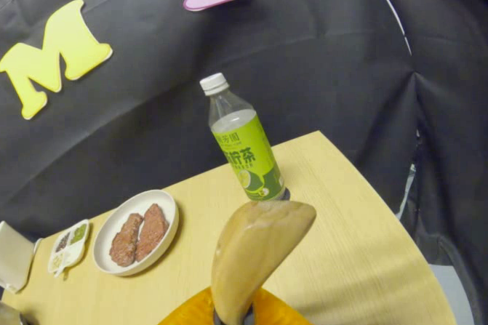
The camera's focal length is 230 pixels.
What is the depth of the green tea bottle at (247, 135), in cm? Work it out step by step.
Actual span ≈ 5.7 cm
Edges: (220, 148), (263, 129)
Span in the image = √((263 − 220)² + (148 − 129)²) = 47 px
Distance = focal length × actual span ÷ span in the image = 230 × 5.7 ÷ 47 = 27.9 cm
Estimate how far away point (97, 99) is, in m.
0.49
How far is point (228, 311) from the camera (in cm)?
9.7
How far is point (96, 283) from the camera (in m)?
0.37
